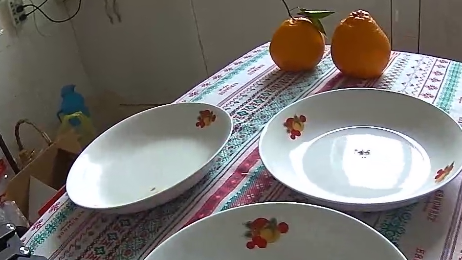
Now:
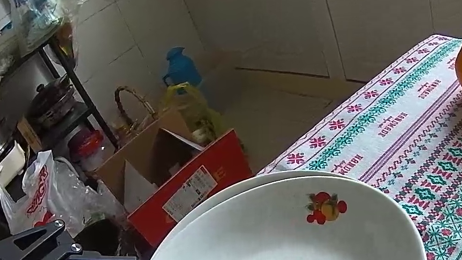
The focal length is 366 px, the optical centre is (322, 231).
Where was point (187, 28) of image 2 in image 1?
[78, 68]
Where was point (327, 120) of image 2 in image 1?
[188, 93]
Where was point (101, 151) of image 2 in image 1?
[4, 179]
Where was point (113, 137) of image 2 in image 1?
[15, 165]
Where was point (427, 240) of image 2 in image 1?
[241, 130]
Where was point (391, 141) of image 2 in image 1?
[225, 96]
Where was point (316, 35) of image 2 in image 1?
[190, 68]
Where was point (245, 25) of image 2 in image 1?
[129, 62]
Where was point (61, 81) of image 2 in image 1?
out of view
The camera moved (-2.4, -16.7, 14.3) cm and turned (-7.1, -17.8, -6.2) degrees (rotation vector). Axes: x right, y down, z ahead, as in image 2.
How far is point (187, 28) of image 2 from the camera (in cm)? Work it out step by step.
Same point in image 1: (78, 68)
Lens distortion: too large to triangulate
Depth ≈ 150.6 cm
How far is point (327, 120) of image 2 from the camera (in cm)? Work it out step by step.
Same point in image 1: (188, 93)
Lens distortion: too large to triangulate
Depth ≈ 34.3 cm
